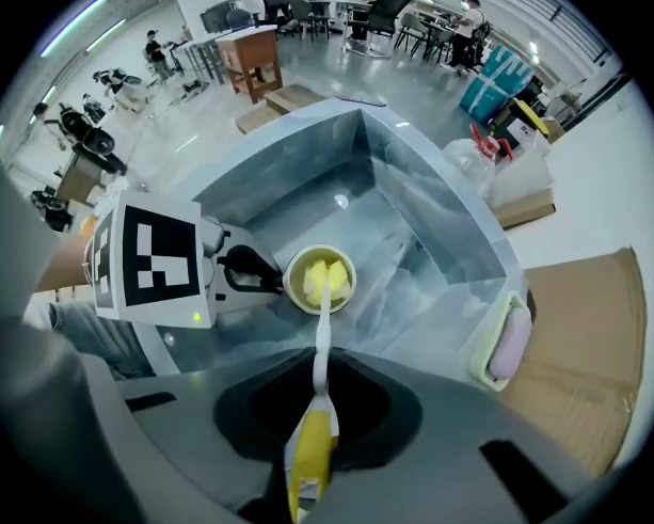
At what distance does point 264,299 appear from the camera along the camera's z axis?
0.184m

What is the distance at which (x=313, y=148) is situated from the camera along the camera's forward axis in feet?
0.725

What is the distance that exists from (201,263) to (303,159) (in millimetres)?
218

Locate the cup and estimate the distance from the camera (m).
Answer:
(319, 278), 0.193 m

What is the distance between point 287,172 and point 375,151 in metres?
0.152

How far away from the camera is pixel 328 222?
0.931ft

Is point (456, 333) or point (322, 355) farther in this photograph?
point (456, 333)

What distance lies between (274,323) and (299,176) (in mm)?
258

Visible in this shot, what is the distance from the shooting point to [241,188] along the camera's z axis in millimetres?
198

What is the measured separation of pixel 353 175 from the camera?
30.0 centimetres

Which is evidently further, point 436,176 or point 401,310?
point 401,310

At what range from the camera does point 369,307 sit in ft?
0.882

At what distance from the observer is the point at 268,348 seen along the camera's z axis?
24.5 centimetres

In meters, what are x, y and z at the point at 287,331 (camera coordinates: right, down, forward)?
(-0.066, 0.117, 0.252)

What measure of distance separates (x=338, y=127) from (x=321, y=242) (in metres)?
0.191

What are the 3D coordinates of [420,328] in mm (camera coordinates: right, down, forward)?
(159, 110, 237)

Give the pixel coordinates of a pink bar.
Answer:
(504,345)

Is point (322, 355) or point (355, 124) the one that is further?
point (355, 124)

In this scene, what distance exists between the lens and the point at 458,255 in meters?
0.227
